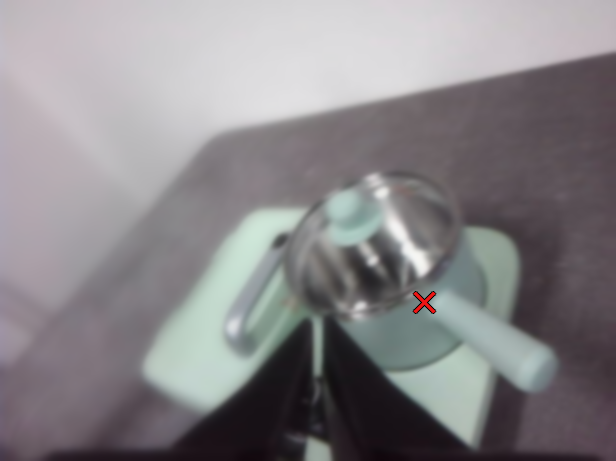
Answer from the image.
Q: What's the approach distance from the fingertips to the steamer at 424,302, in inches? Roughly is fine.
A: 7 in forward.
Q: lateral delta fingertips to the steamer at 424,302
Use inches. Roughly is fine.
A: Around 3 in right.
